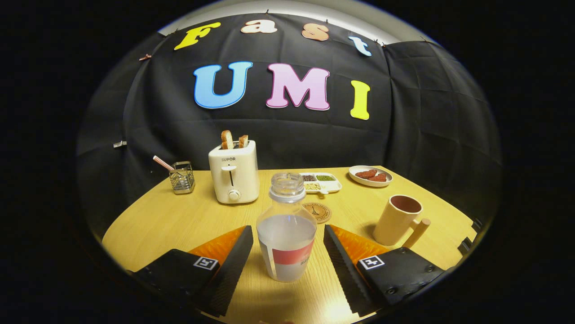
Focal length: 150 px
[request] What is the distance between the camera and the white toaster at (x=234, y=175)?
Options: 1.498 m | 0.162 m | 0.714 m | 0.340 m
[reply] 0.340 m
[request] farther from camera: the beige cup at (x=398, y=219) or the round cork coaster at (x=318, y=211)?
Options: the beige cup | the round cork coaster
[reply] the round cork coaster
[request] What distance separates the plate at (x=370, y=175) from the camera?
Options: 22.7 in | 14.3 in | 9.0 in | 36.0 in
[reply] 22.7 in
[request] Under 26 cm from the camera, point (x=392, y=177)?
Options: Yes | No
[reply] No
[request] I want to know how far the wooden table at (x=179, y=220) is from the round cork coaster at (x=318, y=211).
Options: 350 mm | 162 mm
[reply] 350 mm
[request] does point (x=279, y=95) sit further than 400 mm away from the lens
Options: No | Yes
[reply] Yes
